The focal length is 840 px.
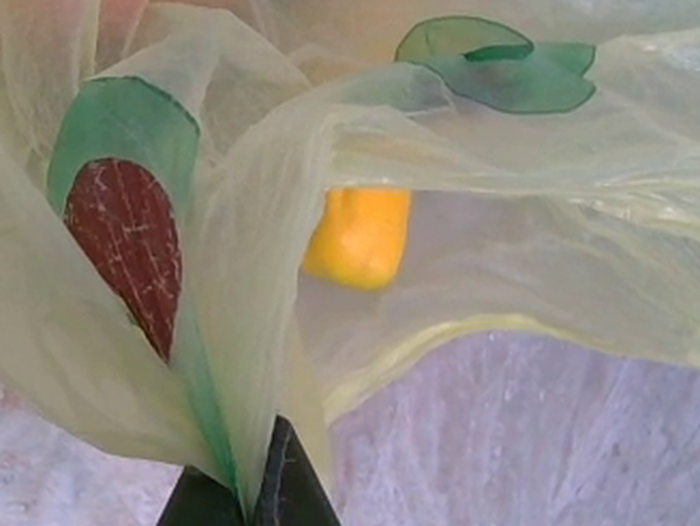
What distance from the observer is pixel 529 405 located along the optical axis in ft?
1.340

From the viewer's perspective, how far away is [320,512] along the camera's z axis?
0.073 metres

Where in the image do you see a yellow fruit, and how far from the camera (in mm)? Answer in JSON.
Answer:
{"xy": [358, 234], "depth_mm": 261}

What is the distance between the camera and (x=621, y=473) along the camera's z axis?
18.03 inches

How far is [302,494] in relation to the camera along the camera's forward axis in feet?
0.248

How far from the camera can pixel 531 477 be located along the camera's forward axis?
1.356 feet

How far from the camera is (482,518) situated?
15.49 inches

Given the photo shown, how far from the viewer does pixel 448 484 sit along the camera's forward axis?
378mm

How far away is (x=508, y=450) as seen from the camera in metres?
0.401

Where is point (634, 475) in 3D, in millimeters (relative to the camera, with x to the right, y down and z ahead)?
(144, 108, 466)

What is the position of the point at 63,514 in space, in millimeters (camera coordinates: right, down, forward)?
(-91, 80, 265)
